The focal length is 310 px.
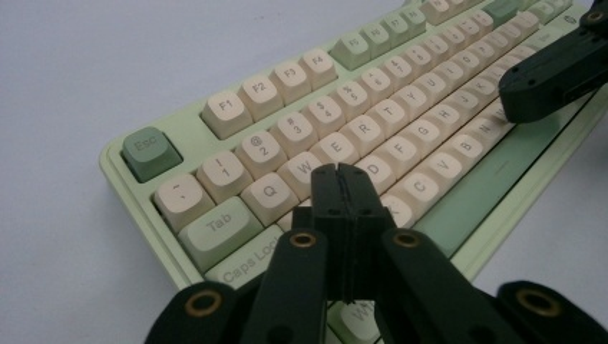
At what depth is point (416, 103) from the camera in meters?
0.16

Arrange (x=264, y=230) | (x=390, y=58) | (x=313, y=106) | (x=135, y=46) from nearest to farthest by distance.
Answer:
(x=264, y=230), (x=313, y=106), (x=390, y=58), (x=135, y=46)

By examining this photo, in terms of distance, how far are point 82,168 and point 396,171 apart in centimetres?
15.9

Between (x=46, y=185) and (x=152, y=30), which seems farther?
(x=152, y=30)

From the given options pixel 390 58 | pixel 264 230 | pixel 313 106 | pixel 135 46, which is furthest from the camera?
pixel 135 46

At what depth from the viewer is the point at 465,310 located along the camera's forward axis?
0.05 metres

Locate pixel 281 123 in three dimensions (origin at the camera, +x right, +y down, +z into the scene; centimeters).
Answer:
(-1.0, -2.2, 14.2)

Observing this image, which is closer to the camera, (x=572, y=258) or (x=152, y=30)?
(x=572, y=258)

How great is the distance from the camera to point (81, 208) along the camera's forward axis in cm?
14.9

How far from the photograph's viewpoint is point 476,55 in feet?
0.65

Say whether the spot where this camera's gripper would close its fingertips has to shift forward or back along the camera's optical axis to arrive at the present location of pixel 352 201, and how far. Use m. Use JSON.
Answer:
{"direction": "back", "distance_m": 0.034}

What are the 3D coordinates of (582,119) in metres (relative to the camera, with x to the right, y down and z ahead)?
(0.162, -0.031, 0.180)

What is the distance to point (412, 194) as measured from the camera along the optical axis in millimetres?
133

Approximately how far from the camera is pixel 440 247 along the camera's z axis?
0.12 metres

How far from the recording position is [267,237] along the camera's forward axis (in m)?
0.12

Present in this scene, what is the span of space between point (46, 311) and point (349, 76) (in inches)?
6.97

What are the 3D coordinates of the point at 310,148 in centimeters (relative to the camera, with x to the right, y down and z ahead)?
(0.3, -1.1, 14.5)

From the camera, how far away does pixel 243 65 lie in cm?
22.0

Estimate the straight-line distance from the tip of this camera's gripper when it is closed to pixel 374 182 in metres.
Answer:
0.03

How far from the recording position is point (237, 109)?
14.3 cm

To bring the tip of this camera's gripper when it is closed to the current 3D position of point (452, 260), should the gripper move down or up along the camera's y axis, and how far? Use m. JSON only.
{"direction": "down", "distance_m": 0.028}

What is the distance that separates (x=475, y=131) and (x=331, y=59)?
88 mm

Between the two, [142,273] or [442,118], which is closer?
[142,273]

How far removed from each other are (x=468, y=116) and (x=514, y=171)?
0.124 ft

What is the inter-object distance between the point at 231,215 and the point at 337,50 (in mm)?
117

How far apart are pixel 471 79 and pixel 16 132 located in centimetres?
26.5

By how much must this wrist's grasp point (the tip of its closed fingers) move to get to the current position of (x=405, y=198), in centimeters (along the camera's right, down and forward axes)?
(3.3, 0.4, 1.8)
